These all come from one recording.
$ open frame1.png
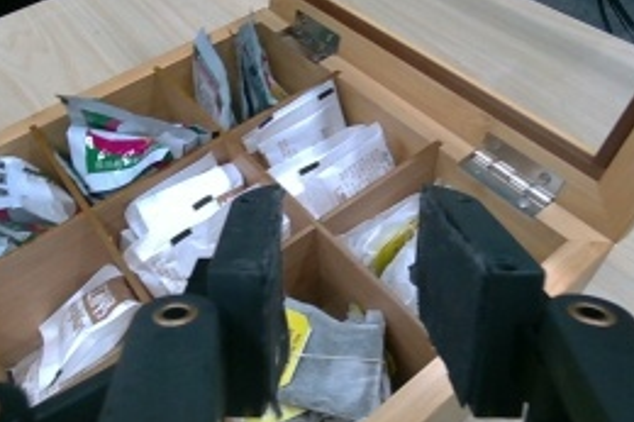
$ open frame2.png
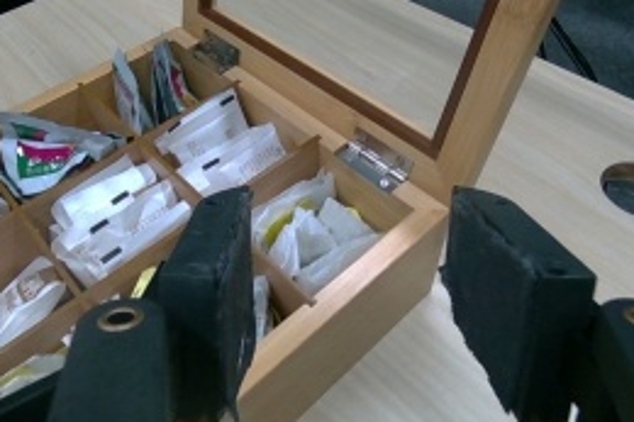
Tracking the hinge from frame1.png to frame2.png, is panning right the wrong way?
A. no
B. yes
B. yes

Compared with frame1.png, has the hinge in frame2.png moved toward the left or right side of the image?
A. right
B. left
B. left

